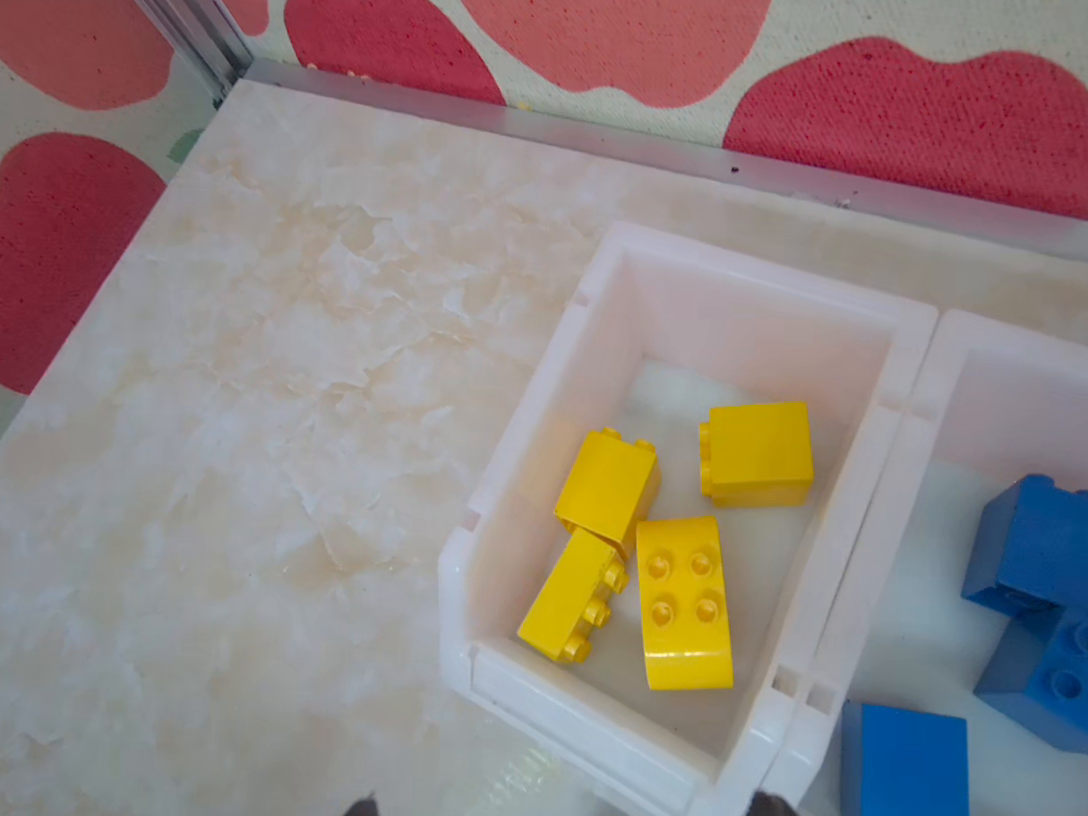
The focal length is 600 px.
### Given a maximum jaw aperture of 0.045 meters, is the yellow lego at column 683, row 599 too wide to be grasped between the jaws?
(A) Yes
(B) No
B

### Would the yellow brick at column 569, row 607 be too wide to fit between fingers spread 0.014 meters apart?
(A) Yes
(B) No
A

